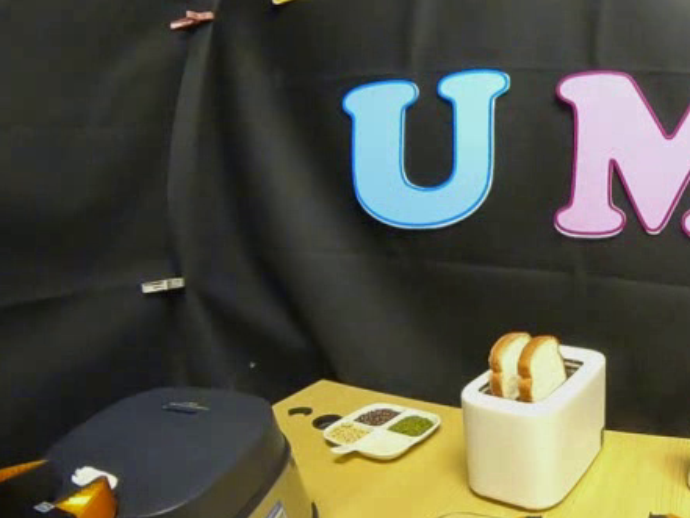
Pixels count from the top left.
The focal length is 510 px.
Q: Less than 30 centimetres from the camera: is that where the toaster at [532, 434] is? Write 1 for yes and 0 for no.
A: 0
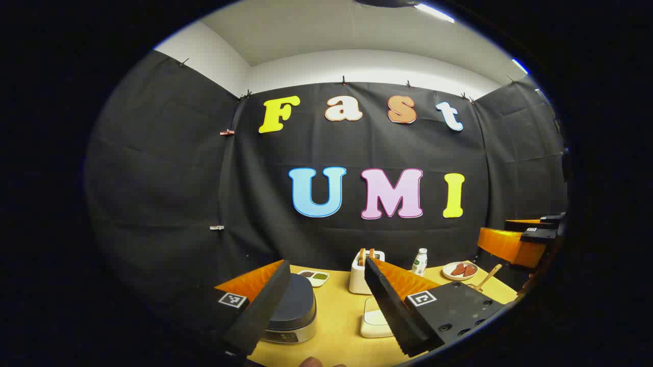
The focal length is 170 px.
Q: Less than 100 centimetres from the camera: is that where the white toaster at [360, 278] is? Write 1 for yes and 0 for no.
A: 1
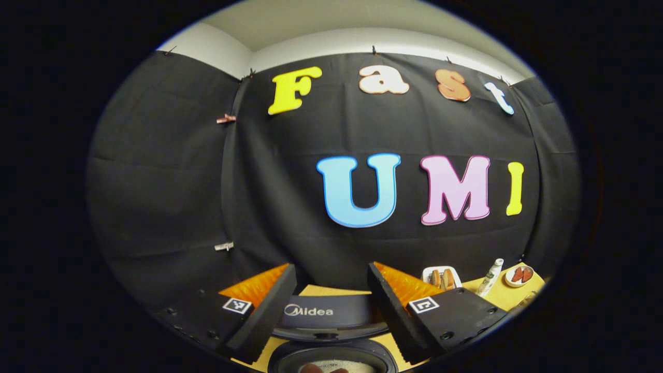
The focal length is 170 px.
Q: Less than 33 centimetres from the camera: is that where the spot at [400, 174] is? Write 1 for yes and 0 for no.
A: 0
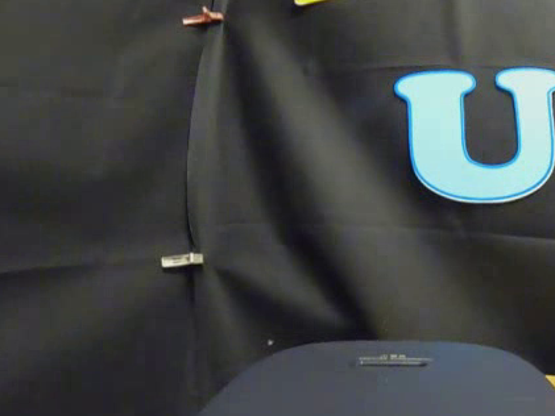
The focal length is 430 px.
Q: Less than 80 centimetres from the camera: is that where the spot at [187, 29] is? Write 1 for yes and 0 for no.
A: 0
